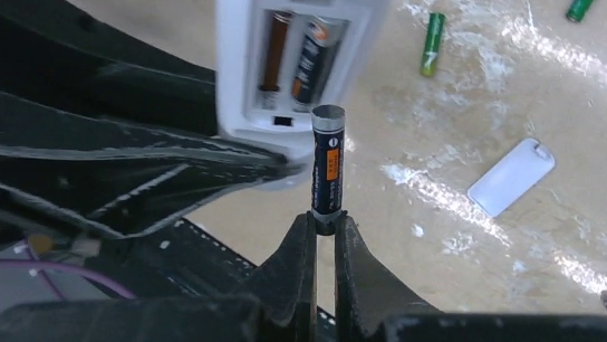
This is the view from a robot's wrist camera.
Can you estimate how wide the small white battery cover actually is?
roughly 2.8 centimeters
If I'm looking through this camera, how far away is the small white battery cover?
roughly 30.3 centimeters
